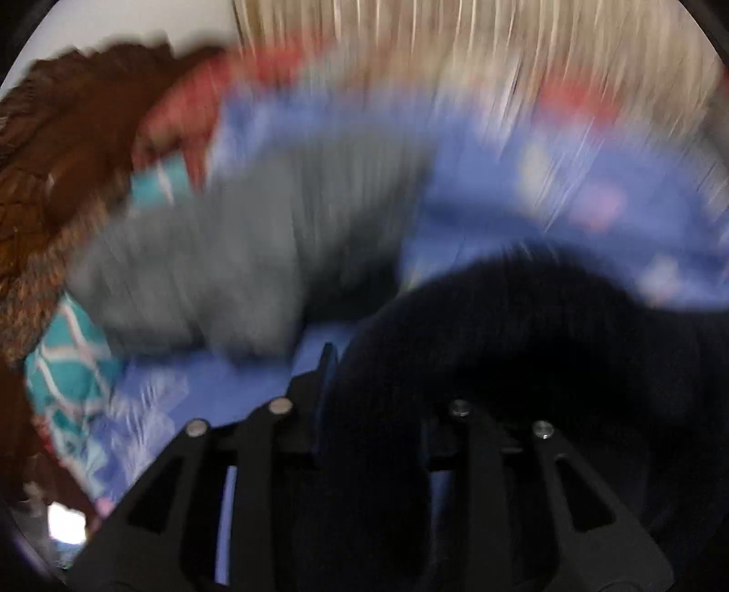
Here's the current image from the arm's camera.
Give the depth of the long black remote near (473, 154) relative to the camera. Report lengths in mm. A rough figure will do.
Not visible
Please tell me the depth of the bed near (523, 195) as seen from the camera. Report lengths in mm. A rough figure will do.
366 mm
How far away from the viewer does the spot at pixel (403, 237) sit (mm)? A rough figure will do.
298 mm
